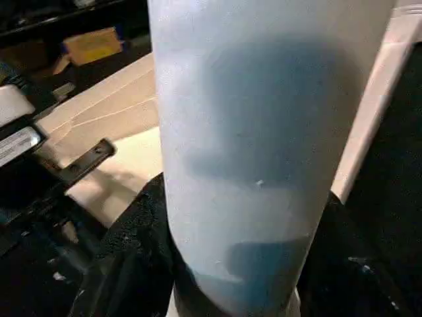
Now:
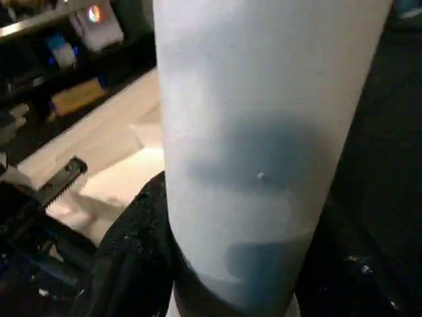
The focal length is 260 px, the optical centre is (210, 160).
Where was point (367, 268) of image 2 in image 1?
on the gripper
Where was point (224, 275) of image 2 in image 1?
moved
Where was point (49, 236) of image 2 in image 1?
[68, 214]
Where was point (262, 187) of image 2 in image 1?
moved
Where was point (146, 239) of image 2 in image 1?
on the gripper
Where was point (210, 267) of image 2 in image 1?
moved
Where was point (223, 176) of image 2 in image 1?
moved
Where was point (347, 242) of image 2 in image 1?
on the gripper
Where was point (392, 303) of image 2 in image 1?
on the gripper
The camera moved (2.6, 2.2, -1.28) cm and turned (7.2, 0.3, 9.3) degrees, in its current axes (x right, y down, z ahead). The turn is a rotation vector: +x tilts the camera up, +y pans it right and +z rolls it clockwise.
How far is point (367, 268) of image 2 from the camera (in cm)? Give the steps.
Same point in image 1: it moves with the camera, so can't triangulate
Depth ≈ 6.0 cm
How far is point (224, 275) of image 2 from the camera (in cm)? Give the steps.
Same point in image 1: it moved, so can't triangulate
Depth ≈ 6.5 cm
